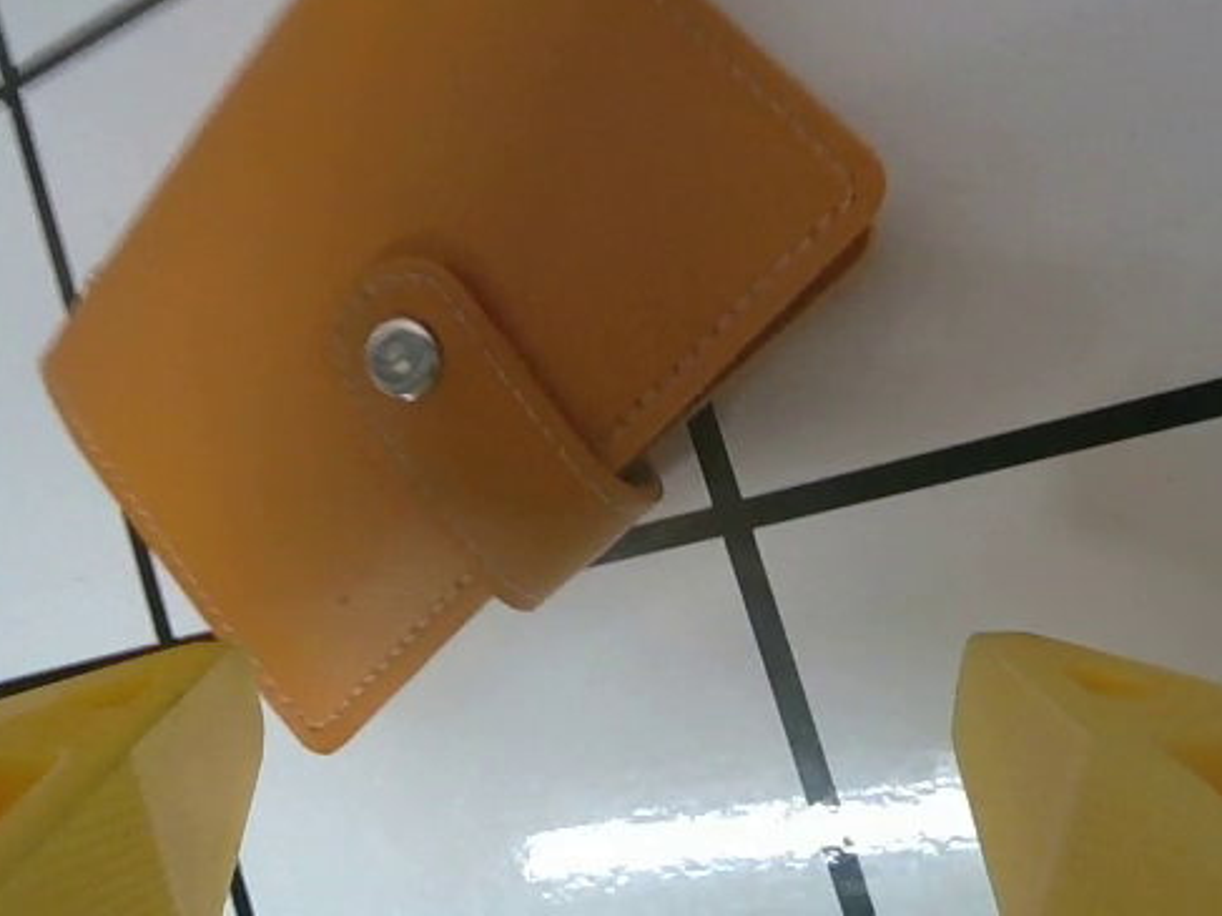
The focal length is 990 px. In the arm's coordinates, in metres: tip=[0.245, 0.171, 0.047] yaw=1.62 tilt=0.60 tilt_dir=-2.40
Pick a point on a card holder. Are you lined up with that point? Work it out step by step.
Card holder: pixel (462, 365)
Where the gripper would land if it went straight down: (716, 589)
Offset right in the image ≈ -0.022 m
Offset up in the image ≈ 0.029 m
Image right, in the arm's axes = (cos(yaw), sin(yaw)) = (cos(1.62), sin(1.62)) = (-0.049, 0.999)
Image up, in the arm's axes = (-sin(yaw), cos(yaw)) = (-0.999, -0.049)
Move = offset right * image right + offset up * image up = -0.022 * (-0.049, 0.999) + 0.029 * (-0.999, -0.049) = (-0.028, -0.023) m
New position = tip + move = (0.245, 0.171) + (-0.028, -0.023) = (0.217, 0.148) m
Distance to move = sqrt((-0.028)^2 + (-0.023)^2) = 0.036 m
Lined up (within 0.02 m)? 0.036 >= 0.02, so no
